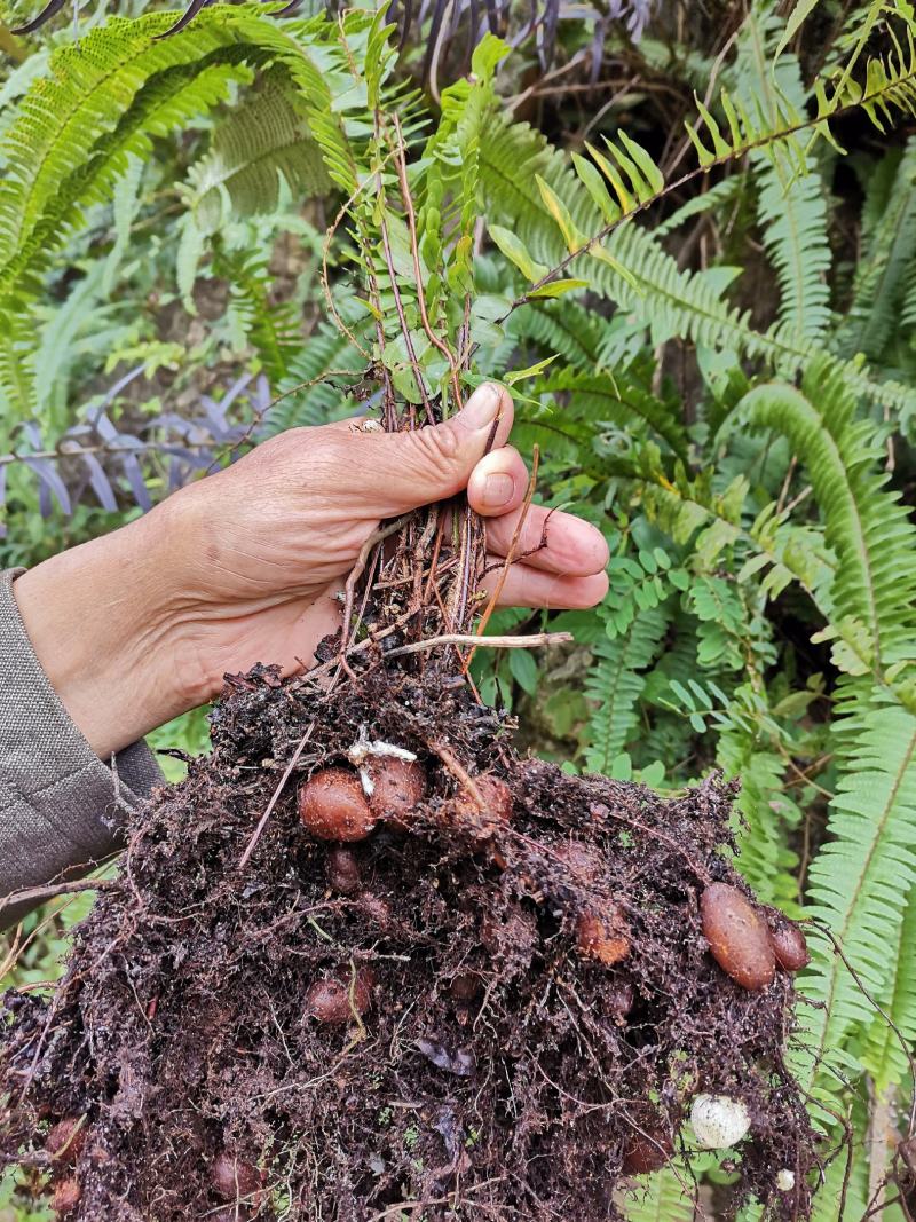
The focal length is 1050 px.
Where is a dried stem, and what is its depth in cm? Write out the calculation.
Position in the image: (486, 641)
Edge pixels: (387, 652), (570, 637)
Size in the image = √((570 − 387)² + (652 − 637)²) = 184 px
Actual size ≈ 5.6 cm
Distance from the camera = focal length × actual size / size in the image = 1050 × 5.6 / 184 = 32.0 cm
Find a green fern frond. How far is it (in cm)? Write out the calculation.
Position in the image: (786, 180)
Edge pixels: (753, 9), (812, 336)
Size in the image = √((812 − 753)² + (336 − 9)²) = 332 px
Actual size ≈ 17.0 cm
Distance from the camera = focal length × actual size / size in the image = 1050 × 17.0 / 332 = 53.8 cm
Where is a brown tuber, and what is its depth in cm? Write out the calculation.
Position in the image: (737, 936)
Edge pixels: (711, 882), (764, 987)
Size in the image = √((764 − 711)² + (987 − 882)²) = 118 px
Actual size ≈ 3.4 cm
Distance from the camera = focal length × actual size / size in the image = 1050 × 3.4 / 118 = 30.3 cm
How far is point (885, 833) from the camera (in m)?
0.385
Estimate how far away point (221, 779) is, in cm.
31.6
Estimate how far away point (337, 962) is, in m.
0.308
